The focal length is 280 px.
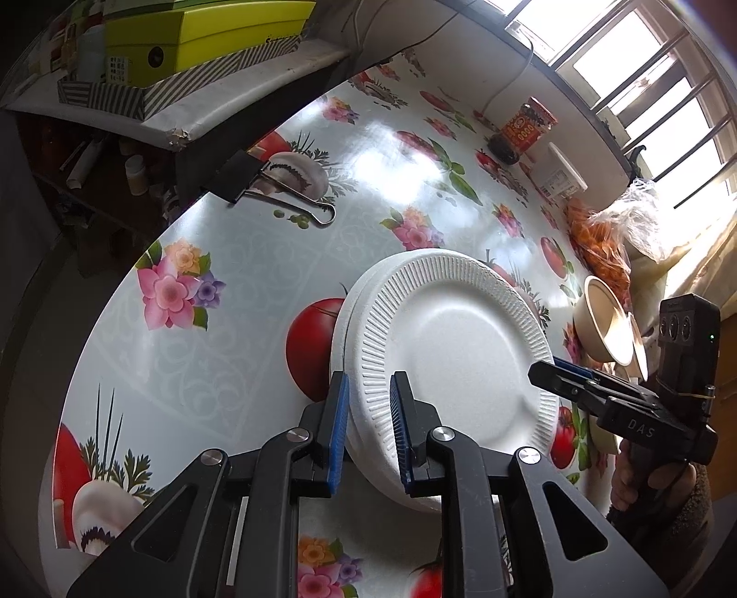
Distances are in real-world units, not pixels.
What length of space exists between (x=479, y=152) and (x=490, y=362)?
1.172 feet

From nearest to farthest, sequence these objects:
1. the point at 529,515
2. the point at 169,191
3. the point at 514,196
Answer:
1. the point at 529,515
2. the point at 514,196
3. the point at 169,191

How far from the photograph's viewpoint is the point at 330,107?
0.254m

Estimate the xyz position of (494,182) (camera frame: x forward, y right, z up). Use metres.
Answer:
(0.348, 0.182, 0.182)

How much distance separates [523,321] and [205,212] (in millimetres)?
242

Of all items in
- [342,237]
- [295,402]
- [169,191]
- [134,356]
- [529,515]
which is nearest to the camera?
[529,515]

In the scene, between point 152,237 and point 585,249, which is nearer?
point 152,237

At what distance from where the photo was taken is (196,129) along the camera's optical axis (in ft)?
0.602

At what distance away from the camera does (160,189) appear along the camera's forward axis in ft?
1.307

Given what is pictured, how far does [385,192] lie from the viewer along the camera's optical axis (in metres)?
0.230

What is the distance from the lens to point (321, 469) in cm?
6.8

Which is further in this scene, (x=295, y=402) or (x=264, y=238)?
(x=264, y=238)

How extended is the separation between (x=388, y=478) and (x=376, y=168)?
9.59 inches

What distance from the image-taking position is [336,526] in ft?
0.391

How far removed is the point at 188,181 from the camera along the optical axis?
0.255m

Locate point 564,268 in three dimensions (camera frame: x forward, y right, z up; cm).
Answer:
(35.6, 30.6, 6.3)

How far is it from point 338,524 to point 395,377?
0.092 metres

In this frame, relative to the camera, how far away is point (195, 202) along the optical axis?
15.1cm

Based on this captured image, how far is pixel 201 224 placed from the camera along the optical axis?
0.487 ft

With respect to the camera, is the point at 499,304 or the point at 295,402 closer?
the point at 295,402

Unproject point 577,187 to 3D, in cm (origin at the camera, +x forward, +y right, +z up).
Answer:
(39.8, 41.0, 23.6)

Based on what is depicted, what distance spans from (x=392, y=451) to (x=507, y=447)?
96mm

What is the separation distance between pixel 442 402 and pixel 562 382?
9.3 centimetres
